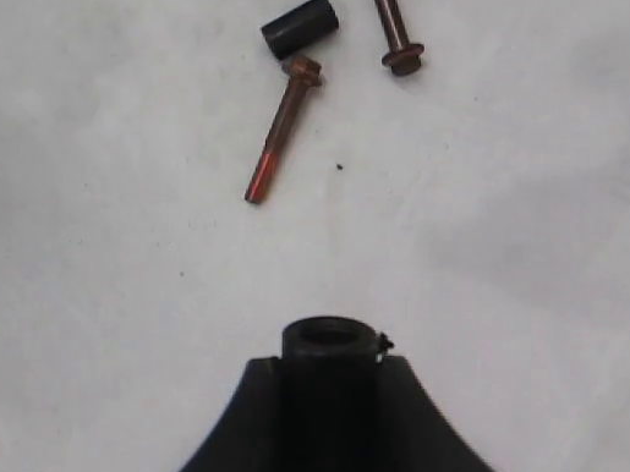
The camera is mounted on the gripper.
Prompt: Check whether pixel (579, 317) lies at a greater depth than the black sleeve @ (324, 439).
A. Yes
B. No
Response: A

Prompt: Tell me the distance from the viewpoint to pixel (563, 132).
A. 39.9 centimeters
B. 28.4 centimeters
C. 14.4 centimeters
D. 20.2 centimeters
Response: B

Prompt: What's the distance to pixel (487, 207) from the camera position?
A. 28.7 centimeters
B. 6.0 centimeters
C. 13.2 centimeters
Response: A

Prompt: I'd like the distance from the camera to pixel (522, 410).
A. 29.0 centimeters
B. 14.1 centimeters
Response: A

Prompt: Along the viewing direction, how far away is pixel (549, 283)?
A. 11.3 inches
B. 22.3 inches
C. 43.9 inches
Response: A

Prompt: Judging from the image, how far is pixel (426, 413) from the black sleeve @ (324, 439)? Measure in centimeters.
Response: 2.0 centimeters

